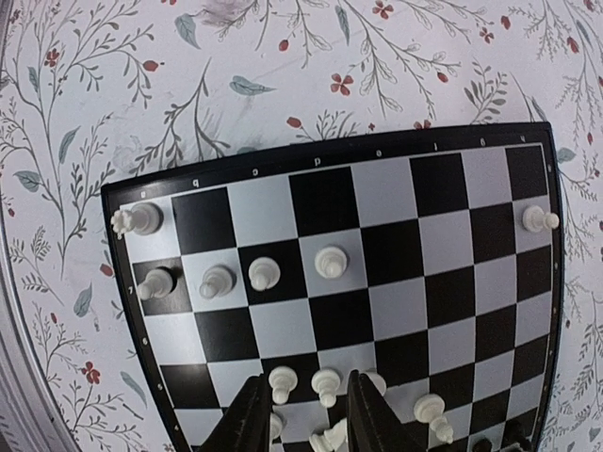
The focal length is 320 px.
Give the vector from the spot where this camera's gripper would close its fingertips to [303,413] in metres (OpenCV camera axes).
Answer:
(-0.001, 0.060, 0.074)

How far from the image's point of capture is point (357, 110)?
17.3 centimetres

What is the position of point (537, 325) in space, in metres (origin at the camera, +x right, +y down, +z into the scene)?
(0.155, 0.067, 0.166)

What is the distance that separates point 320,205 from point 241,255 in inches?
1.86

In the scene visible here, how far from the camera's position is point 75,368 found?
0.600 feet

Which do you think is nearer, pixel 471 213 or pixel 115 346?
pixel 471 213

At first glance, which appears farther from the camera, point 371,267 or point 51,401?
point 51,401

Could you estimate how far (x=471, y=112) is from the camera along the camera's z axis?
0.17 m

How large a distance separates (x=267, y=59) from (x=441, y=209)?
0.13 meters

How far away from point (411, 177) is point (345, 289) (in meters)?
0.07

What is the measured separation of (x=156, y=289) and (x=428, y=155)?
0.16m

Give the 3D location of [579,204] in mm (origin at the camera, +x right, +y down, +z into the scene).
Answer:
(206, -14, 177)

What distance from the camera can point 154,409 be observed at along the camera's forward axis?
185mm

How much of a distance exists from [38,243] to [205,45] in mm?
180

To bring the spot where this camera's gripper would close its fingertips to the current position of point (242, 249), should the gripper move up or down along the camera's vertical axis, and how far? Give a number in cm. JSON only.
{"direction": "up", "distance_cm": 3.9}

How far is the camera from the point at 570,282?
0.595 ft

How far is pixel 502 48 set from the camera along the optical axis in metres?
0.17

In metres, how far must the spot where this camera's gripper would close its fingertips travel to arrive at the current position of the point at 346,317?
0.07

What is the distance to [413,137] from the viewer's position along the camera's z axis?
0.517 feet

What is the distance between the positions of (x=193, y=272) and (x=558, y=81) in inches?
11.09

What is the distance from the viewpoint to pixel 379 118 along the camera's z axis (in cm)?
17.3

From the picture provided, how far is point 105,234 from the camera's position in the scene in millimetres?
176

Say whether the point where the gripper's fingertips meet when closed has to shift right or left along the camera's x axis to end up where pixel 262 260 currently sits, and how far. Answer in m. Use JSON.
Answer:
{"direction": "left", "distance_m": 0.021}

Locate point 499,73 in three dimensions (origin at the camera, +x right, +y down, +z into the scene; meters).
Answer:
(0.131, -0.100, 0.171)
